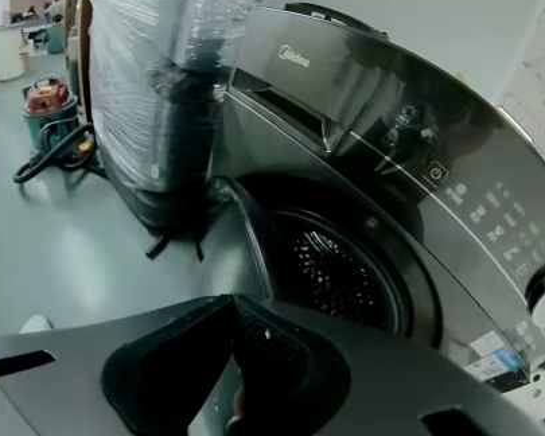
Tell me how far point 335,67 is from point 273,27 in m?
0.10

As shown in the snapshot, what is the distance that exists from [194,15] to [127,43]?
218 mm

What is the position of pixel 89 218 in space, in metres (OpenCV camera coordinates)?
(-0.787, 0.022, 0.664)

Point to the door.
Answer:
(248, 237)

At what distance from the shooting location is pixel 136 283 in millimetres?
626

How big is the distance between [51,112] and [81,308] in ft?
3.03

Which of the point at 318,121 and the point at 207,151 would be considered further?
the point at 207,151

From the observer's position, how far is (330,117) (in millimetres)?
208

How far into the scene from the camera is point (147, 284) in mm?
643

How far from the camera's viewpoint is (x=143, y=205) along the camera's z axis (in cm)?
67.9

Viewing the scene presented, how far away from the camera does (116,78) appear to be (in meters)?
0.41

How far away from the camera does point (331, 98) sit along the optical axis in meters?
0.20

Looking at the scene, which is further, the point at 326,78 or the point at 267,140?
the point at 267,140

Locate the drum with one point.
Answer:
(331, 272)

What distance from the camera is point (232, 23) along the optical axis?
38.9cm

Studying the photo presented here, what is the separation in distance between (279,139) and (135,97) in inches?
19.32

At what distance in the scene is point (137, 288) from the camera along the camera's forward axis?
619 mm

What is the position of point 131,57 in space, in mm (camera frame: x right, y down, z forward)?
(-366, -439, 363)

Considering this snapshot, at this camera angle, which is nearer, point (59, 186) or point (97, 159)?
point (59, 186)
